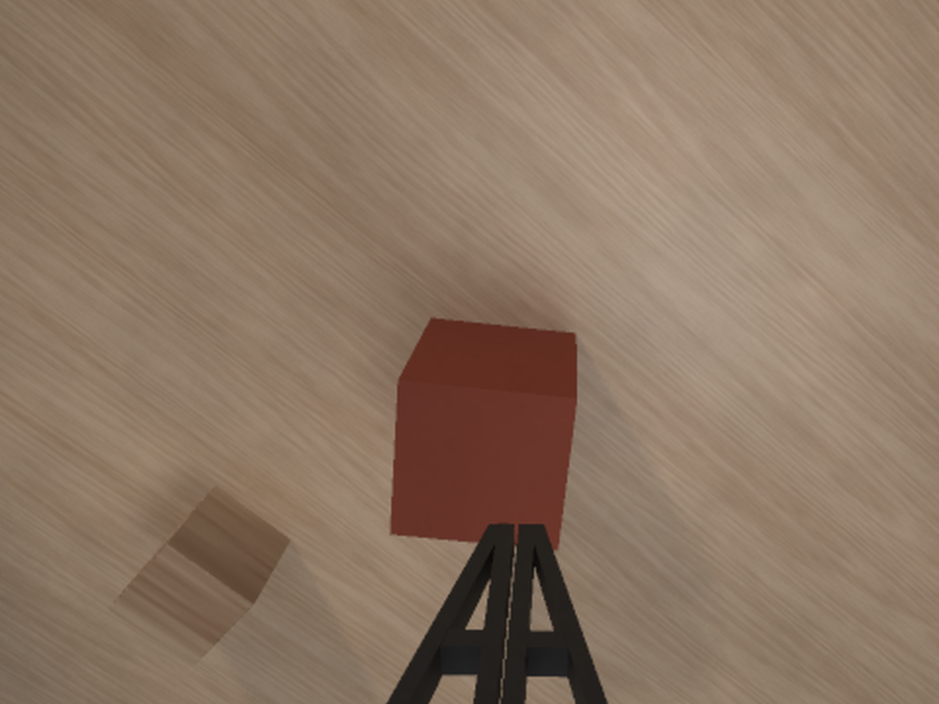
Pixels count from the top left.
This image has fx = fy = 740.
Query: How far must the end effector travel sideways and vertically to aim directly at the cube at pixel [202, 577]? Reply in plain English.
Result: Approximately 10.1 centimeters left and 7.2 centimeters down.
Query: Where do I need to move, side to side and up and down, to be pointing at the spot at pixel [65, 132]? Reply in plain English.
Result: 13.8 centimeters left and 5.1 centimeters up, then it's aligned.
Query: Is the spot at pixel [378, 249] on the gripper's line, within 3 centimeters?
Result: no
